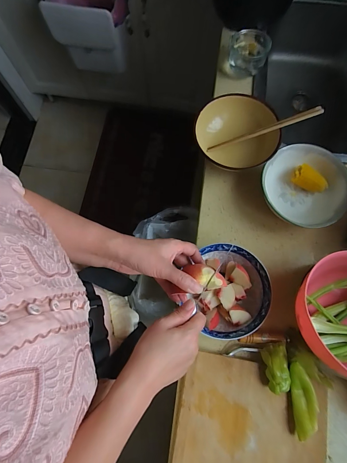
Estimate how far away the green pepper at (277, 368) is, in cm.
46.6
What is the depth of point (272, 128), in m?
0.550
